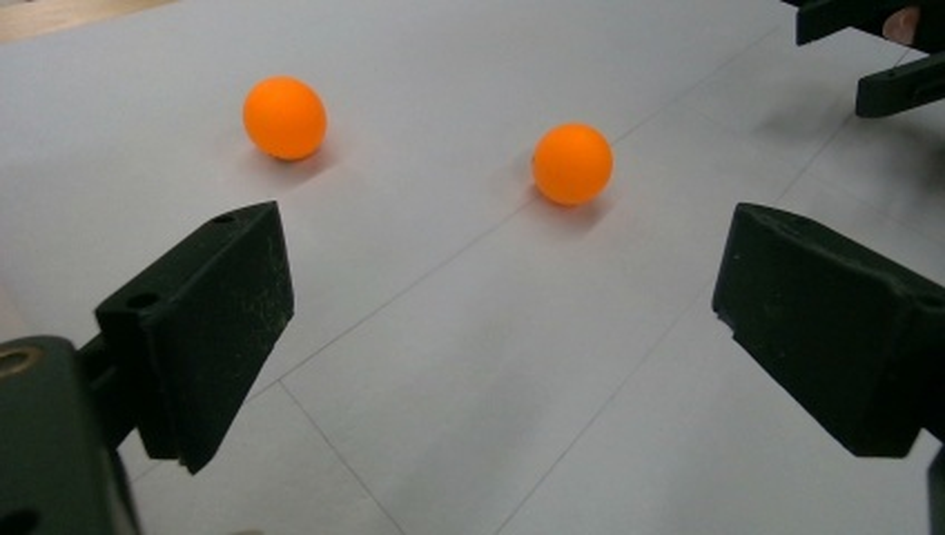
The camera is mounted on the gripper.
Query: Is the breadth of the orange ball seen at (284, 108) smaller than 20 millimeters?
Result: no
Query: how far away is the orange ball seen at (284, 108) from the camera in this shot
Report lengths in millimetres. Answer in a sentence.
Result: The camera depth at the orange ball seen at (284, 108) is 229 millimeters.
